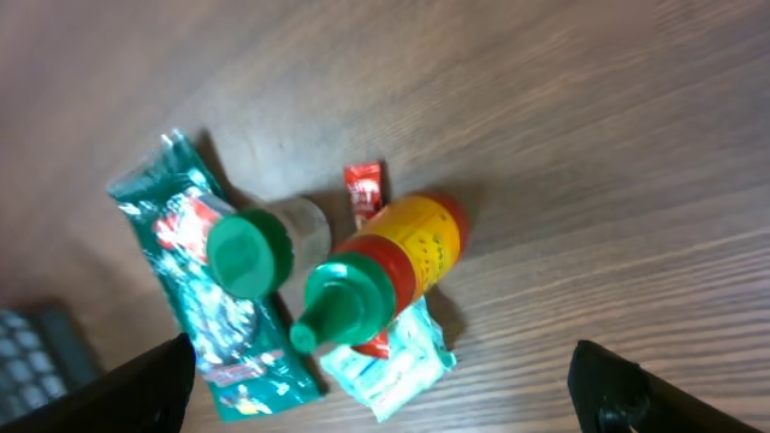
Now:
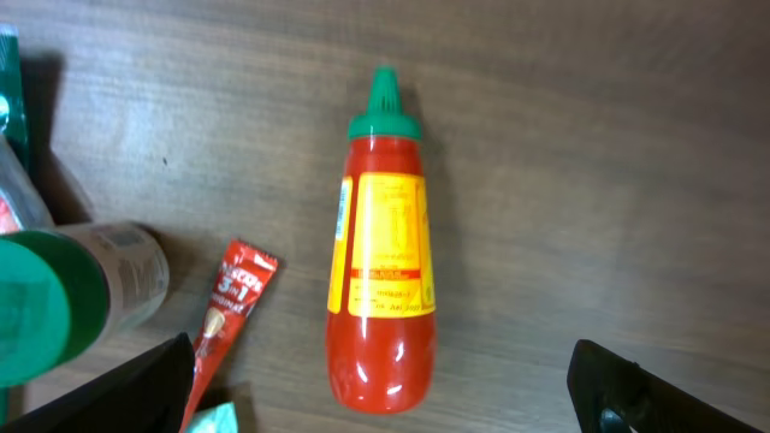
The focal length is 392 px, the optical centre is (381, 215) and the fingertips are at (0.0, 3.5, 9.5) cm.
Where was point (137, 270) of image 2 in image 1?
[297, 213]
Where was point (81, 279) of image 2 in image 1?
[270, 228]
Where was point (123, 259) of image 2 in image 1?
[285, 210]
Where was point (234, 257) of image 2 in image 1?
[351, 178]
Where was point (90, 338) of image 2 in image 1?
[289, 266]
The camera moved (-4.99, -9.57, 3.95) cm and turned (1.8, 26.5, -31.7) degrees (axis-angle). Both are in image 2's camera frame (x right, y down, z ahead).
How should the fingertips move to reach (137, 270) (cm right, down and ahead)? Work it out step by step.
In image 1: (297, 213)
Lens distortion: small
Corrected for the turn = (297, 213) rotated by (-1.8, -26.5, 31.7) degrees = (95, 114)
Disparity in y = 114 - 270 = -156 px
Pixels from centre = 114 - 215 = -101 px
Depth = (focal length × move down - pixels from centre × move ahead) / disparity = (392 × (-9.57) - (-101) × 3.95) / (-156) = (-3751.44 - (-398.95)) / (-156) = -3352.49 / (-156) = 21.5 cm
Right of the camera = (x - centre x) × depth / focal length = (137 - 381) × 21.5 / 392 = -13.4 cm
Down from the camera = (y - centre y) × depth / focal length = (270 - 215) × 21.5 / 392 = 3.0 cm
From the fingertips = (right, down, depth) - fingertips = (-13.4, 3.0, 21.5) - (0.0, 3.5, 9.5) = (-13.4, -0.5, 12.0) cm
Would closing now pinch that exact spot? no
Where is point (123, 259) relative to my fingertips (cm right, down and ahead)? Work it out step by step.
In image 1: (285, 210)
Lens distortion: small
Corrected for the turn = (285, 210) rotated by (-1.8, -26.5, 31.7) degrees = (81, 102)
Disparity in y = 102 - 259 = -157 px
Pixels from centre = 102 - 215 = -113 px
Depth = (focal length × move down - pixels from centre × move ahead) / disparity = (392 × (-9.57) - (-113) × 3.95) / (-157) = (-3751.44 - (-446.35)) / (-157) = -3305.09 / (-157) = 21.1 cm
Right of the camera ≈ -14.1 cm
Down from the camera ≈ 2.4 cm
From the fingertips = (right, down, depth) - fingertips = (-14.1, 2.4, 21.1) - (0.0, 3.5, 9.5) = (-14.1, -1.1, 11.6) cm
Would closing now pinch that exact spot? no
